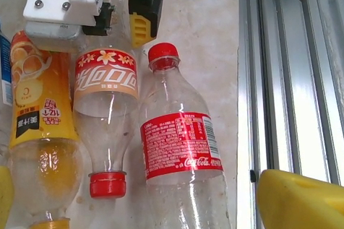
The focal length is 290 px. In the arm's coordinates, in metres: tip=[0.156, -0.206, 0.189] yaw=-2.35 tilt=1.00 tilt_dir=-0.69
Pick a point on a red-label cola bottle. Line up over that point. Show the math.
Red-label cola bottle: pixel (180, 145)
Going straight down, the gripper lands at: (162, 220)
Gap right in the image ≈ 0.019 m
Gap up in the image ≈ 0.047 m
Image right, in the arm's axes = (cos(yaw), sin(yaw)) = (cos(-2.35), sin(-2.35)) = (-0.703, -0.711)
Image up, in the arm's axes = (-sin(yaw), cos(yaw)) = (0.711, -0.703)
Move = gap right × image right + gap up × image up = 0.019 × (-0.703, -0.711) + 0.047 × (0.711, -0.703) = (0.020, -0.047) m
New position = tip + move = (0.156, -0.206) + (0.020, -0.047) = (0.176, -0.253) m
Distance to move = √(0.020² + (-0.047)²) = 0.051 m
Already lined up (within 0.02 m)? 0.051 ≥ 0.02, so no
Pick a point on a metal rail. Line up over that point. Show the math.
Metal rail: pixel (282, 47)
Going straight down, the gripper lands at: (162, 220)
Gap right in the image ≈ 0.138 m
Gap up in the image ≈ 0.169 m
Image right, in the arm's axes = (cos(yaw), sin(yaw)) = (cos(-2.35), sin(-2.35)) = (-0.703, -0.711)
Image up, in the arm's axes = (-sin(yaw), cos(yaw)) = (0.711, -0.703)
Move = gap right × image right + gap up × image up = 0.138 × (-0.703, -0.711) + 0.169 × (0.711, -0.703) = (0.023, -0.217) m
New position = tip + move = (0.156, -0.206) + (0.023, -0.217) = (0.179, -0.423) m
Distance to move = √(0.023² + (-0.217)²) = 0.218 m
Already lined up (within 0.02 m)? 0.218 ≥ 0.02, so no
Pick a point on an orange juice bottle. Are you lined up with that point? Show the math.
Orange juice bottle: pixel (40, 112)
Going straight down, the gripper lands at: (162, 220)
Gap right in the image ≈ -0.097 m
Gap up in the image ≈ 0.080 m
Image right, in the arm's axes = (cos(yaw), sin(yaw)) = (cos(-2.35), sin(-2.35)) = (-0.703, -0.711)
Image up, in the arm's axes = (-sin(yaw), cos(yaw)) = (0.711, -0.703)
Move = gap right × image right + gap up × image up = -0.097 × (-0.703, -0.711) + 0.080 × (0.711, -0.703) = (0.125, 0.013) m
New position = tip + move = (0.156, -0.206) + (0.125, 0.013) = (0.281, -0.193) m
Distance to move = √(0.125² + 0.013²) = 0.126 m
Lined up (within 0.02 m)? 0.126 ≥ 0.02, so no
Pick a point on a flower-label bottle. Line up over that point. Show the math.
Flower-label bottle: pixel (107, 87)
Going straight down, the gripper lands at: (162, 220)
Gap right in the image ≈ -0.040 m
Gap up in the image ≈ 0.100 m
Image right, in the arm's axes = (cos(yaw), sin(yaw)) = (cos(-2.35), sin(-2.35)) = (-0.703, -0.711)
Image up, in the arm's axes = (-sin(yaw), cos(yaw)) = (0.711, -0.703)
Move = gap right × image right + gap up × image up = -0.040 × (-0.703, -0.711) + 0.100 × (0.711, -0.703) = (0.099, -0.042) m
New position = tip + move = (0.156, -0.206) + (0.099, -0.042) = (0.255, -0.248) m
Distance to move = √(0.099² + (-0.042)²) = 0.108 m
Already lined up (within 0.02 m)? 0.108 ≥ 0.02, so no
